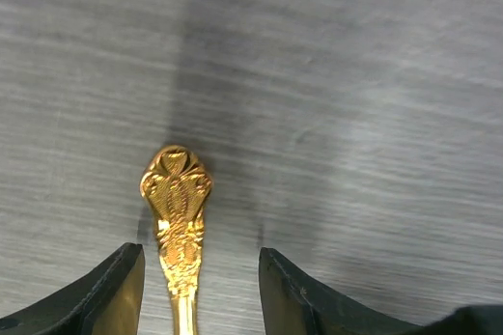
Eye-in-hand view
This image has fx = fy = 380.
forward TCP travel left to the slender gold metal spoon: 0.6 inches.
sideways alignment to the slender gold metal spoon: Left 0.3 inches.
